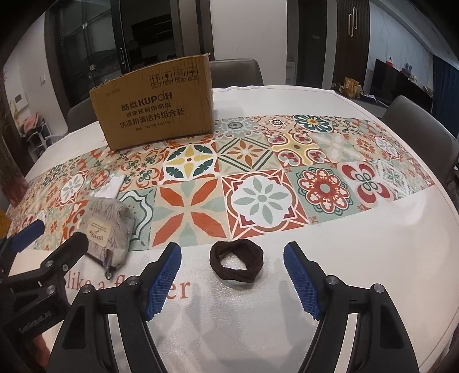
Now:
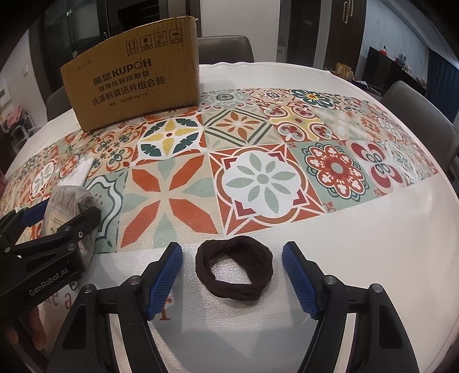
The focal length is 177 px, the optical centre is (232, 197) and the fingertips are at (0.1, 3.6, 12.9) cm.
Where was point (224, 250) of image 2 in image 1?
[229, 248]
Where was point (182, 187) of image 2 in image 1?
[201, 203]
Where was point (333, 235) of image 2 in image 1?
[314, 241]
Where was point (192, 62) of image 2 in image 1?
[207, 97]
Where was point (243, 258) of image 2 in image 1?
[243, 254]
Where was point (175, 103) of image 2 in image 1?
[193, 131]
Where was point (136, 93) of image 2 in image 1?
[160, 121]
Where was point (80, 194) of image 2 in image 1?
[118, 205]
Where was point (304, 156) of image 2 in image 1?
[297, 179]
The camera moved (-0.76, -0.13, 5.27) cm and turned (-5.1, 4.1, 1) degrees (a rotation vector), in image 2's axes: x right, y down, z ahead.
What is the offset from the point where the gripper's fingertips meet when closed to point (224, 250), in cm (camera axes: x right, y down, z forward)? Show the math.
Same point in image 1: (229, 248)
Lens distortion: small
Without the rotation = (229, 248) rotated by (5.1, -4.1, -1) degrees = (217, 232)
Disparity in y = 232 − 250 = -18 px
Pixels from centre = 232 − 197 = 35 px
Depth = (focal length × move down − pixels from centre × move ahead) / disparity = (177 × (-0.13) − 35 × 5.27) / (-18) = (-23.01 − 184.45) / (-18) = -207.46 / (-18) = 11.5 cm
Right of the camera = (x − centre x) × depth / focal length = (224 − 232) × 11.5 / 177 = -0.5 cm
Down from the camera = (y − centre y) × depth / focal length = (250 − 197) × 11.5 / 177 = 3.4 cm
From the fingertips = (right, down, depth) − fingertips = (-0.5, 3.4, 11.5) − (0.1, 3.6, 12.9) = (-0.6, -0.2, -1.4) cm
Between the fingers? yes
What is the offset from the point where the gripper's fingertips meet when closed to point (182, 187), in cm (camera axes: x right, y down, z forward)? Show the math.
Same point in image 1: (201, 203)
Lens distortion: small
Without the rotation = (201, 203) rotated by (5.1, -4.1, -1) degrees = (188, 188)
Disparity in x = 188 − 182 = 6 px, too small to triangulate
Depth ≈ 15.7 cm
Right of the camera = (x − centre x) × depth / focal length = (182 − 232) × 15.7 / 177 = -4.4 cm
Down from the camera = (y − centre y) × depth / focal length = (187 − 197) × 15.7 / 177 = -0.9 cm
From the fingertips = (right, down, depth) − fingertips = (-4.4, -0.9, 15.7) − (0.1, 3.6, 12.9) = (-4.5, -4.5, 2.8) cm
Between the fingers? no
